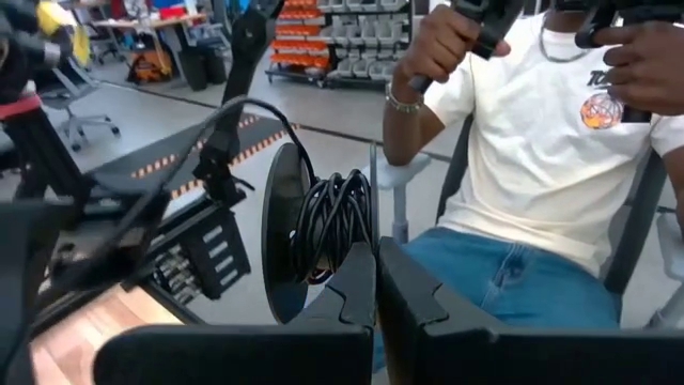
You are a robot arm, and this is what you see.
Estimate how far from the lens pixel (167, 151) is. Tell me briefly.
About 112.6 inches from the camera.
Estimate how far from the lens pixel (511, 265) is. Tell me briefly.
About 26.6 inches from the camera.
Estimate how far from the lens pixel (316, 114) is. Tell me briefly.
About 125.3 inches from the camera.
